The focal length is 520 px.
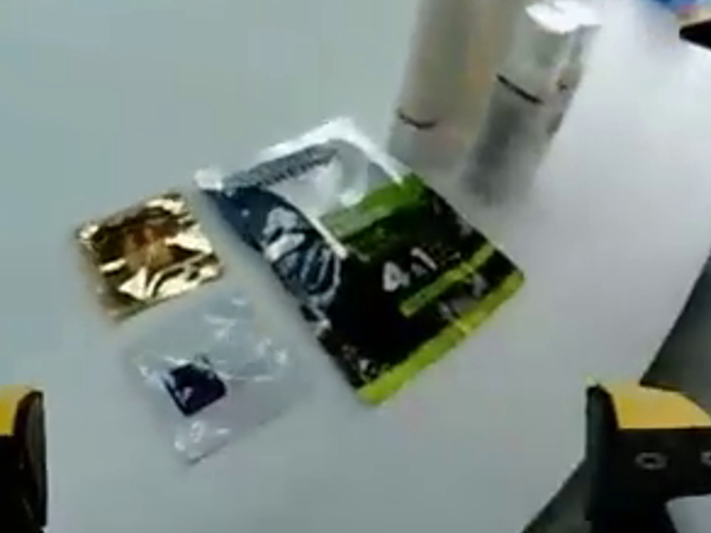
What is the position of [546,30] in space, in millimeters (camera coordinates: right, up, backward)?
(98, 111, -223)

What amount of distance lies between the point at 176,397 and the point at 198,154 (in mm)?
154

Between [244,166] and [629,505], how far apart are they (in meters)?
0.269

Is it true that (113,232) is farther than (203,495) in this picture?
Yes

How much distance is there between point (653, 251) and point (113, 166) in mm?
357

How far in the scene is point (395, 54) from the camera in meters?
0.404

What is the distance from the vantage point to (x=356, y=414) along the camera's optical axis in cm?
22.3

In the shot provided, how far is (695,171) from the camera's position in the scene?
38.5 centimetres

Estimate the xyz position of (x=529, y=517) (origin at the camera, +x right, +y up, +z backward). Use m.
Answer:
(0.079, -0.114, -0.203)

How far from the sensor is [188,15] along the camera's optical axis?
39.7 cm

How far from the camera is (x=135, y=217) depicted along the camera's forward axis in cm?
26.2

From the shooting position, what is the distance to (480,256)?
0.282 metres

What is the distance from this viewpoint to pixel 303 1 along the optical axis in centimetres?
44.1

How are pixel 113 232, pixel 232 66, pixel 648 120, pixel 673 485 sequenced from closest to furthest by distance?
pixel 673 485 → pixel 113 232 → pixel 232 66 → pixel 648 120

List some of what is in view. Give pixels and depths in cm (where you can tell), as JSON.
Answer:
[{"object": "green-and-black pouch", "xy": [395, 266], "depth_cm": 26.8}, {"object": "gold sachet", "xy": [147, 247], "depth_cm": 25.3}, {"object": "small clear packet", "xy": [208, 376]}, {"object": "white worktop", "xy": [10, 86], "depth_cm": 30.7}]

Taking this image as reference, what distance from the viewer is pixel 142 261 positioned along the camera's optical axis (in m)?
0.247

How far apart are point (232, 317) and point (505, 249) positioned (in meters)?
0.158

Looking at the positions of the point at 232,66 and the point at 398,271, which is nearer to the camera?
the point at 398,271
